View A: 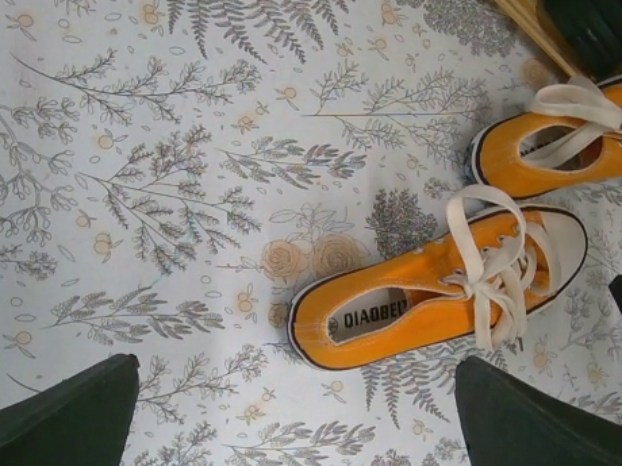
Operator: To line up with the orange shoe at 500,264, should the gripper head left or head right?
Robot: right
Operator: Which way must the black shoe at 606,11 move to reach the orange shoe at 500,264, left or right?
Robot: left
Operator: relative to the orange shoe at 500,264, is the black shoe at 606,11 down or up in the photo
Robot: up
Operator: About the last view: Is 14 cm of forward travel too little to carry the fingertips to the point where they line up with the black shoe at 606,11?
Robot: yes
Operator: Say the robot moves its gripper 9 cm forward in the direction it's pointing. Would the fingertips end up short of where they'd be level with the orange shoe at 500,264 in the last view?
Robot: yes
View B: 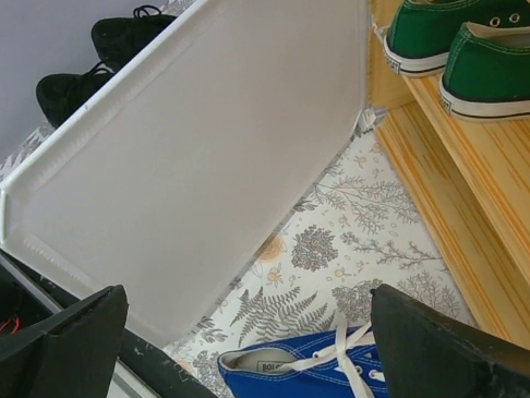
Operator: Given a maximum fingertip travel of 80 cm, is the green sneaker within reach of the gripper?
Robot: yes
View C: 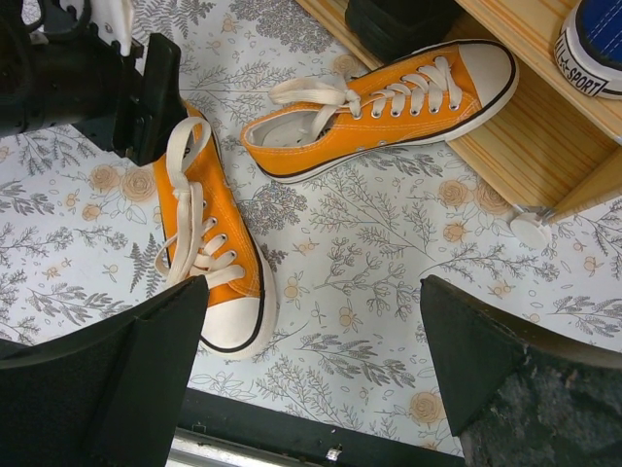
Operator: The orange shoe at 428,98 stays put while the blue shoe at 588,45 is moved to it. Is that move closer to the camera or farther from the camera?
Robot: farther
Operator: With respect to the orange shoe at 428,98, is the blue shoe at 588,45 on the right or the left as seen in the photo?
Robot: right
